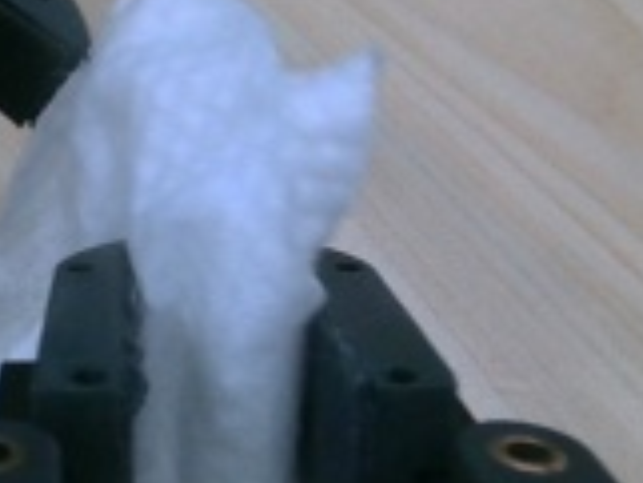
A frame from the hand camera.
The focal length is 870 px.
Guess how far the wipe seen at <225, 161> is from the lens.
8.3 centimetres
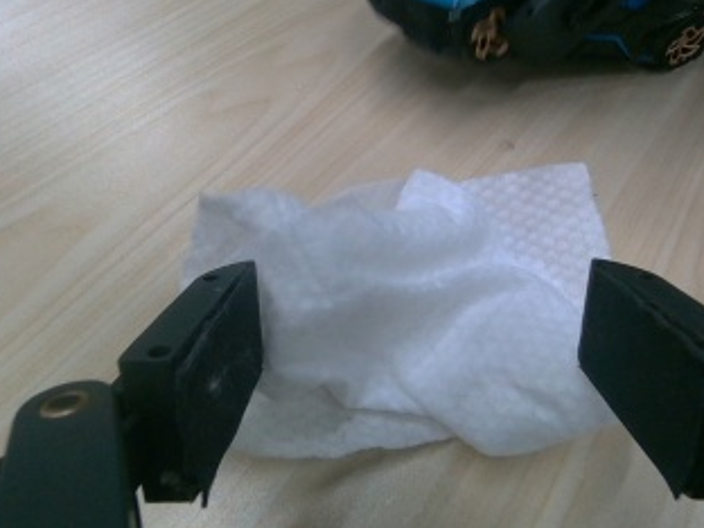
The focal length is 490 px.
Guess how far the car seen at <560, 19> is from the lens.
16.8 centimetres
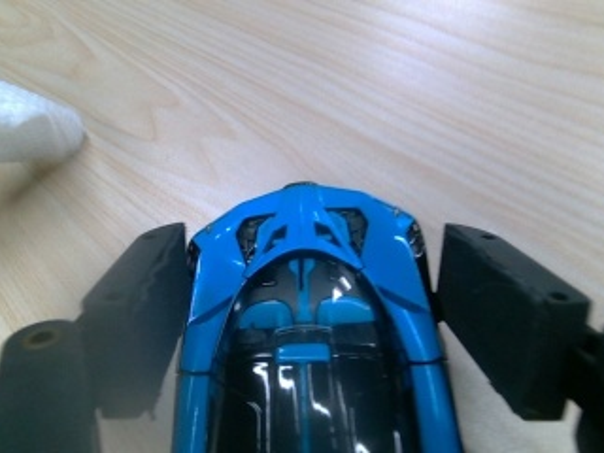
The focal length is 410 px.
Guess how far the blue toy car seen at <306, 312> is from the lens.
8.4 centimetres
